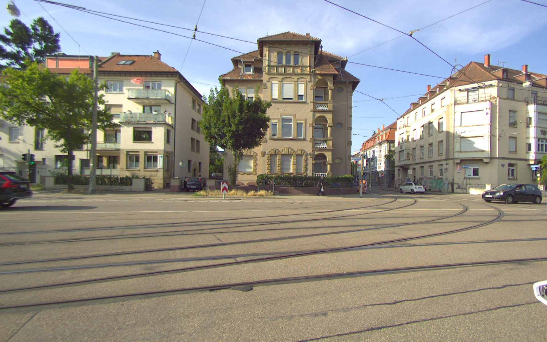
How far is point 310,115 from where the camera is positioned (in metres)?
30.5

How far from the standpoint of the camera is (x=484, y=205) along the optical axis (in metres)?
15.6

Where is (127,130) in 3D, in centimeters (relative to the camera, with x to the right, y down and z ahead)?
(-1626, -451, 3087)

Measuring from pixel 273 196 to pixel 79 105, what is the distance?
1818 cm

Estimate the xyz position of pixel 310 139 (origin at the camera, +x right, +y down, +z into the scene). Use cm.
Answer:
(374, -348, 3047)

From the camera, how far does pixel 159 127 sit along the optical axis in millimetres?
30798

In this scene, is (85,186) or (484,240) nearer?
(484,240)

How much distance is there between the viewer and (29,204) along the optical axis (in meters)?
11.9

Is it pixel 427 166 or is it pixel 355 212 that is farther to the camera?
pixel 427 166

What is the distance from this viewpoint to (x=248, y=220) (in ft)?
30.4

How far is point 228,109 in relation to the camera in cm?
2326

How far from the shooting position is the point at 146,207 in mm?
11718

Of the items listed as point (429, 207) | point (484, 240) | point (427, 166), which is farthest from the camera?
point (427, 166)

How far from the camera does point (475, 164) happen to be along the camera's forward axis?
124 ft

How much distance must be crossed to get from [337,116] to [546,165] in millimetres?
28308

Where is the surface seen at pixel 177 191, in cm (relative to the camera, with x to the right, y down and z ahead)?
(-839, 153, 2404)

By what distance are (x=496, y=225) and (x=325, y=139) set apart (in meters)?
22.3

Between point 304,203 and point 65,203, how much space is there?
1102 cm

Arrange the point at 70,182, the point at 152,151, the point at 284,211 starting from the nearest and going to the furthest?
1. the point at 284,211
2. the point at 70,182
3. the point at 152,151

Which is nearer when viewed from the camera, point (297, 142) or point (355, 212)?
point (355, 212)

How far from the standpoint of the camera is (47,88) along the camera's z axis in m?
21.4

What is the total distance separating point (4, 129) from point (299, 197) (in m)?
36.9

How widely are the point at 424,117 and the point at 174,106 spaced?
39339mm
